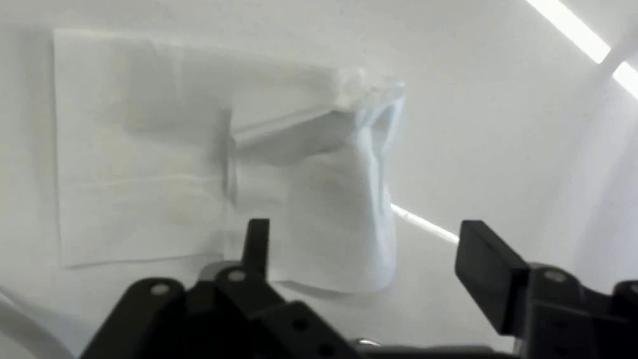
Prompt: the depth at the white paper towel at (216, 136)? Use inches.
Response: around 6.8 in

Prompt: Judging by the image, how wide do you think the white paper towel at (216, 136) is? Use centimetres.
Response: around 7.9 cm

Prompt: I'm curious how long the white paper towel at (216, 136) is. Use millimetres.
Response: around 124 mm

